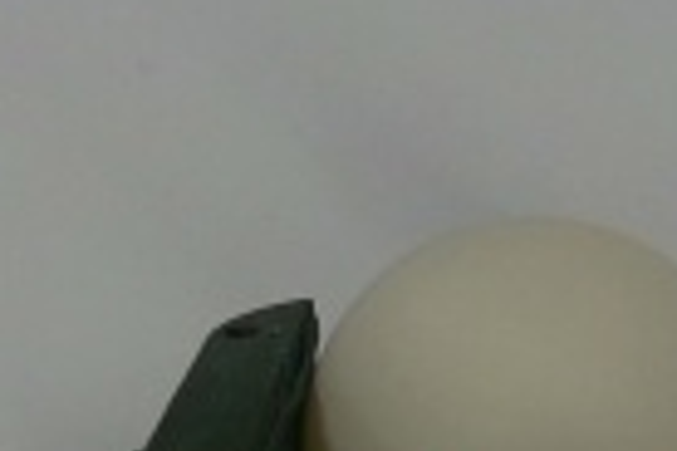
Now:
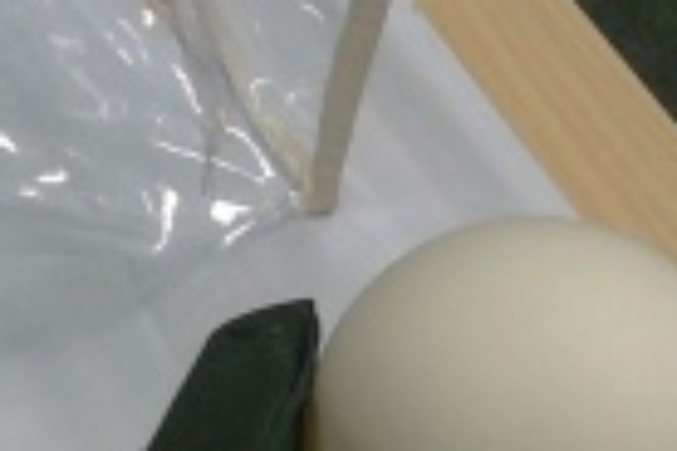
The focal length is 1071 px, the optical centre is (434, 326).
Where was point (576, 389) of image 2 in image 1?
moved
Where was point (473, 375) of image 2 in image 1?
moved
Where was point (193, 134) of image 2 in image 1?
out of view
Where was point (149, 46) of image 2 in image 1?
out of view
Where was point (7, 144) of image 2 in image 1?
out of view
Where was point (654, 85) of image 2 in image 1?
out of view
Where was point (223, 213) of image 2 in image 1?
out of view
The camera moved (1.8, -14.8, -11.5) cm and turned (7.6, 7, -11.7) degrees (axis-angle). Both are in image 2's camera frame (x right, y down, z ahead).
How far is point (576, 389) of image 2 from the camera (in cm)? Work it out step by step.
Match in image 1: it moved, so can't triangulate
Depth by eye ≈ 7.8 cm
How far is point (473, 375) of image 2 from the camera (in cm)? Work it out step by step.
Match in image 1: it moved, so can't triangulate
Depth by eye ≈ 7.9 cm
